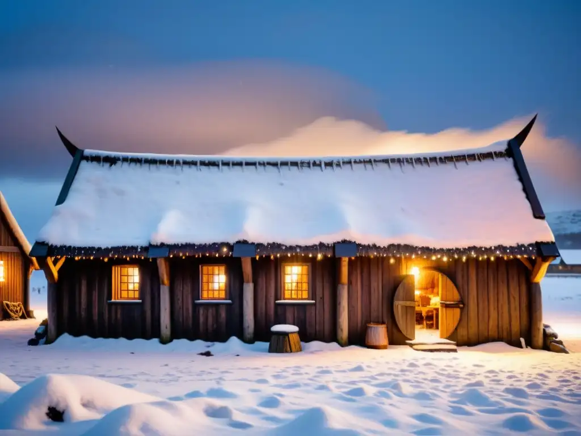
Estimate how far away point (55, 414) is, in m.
4.406
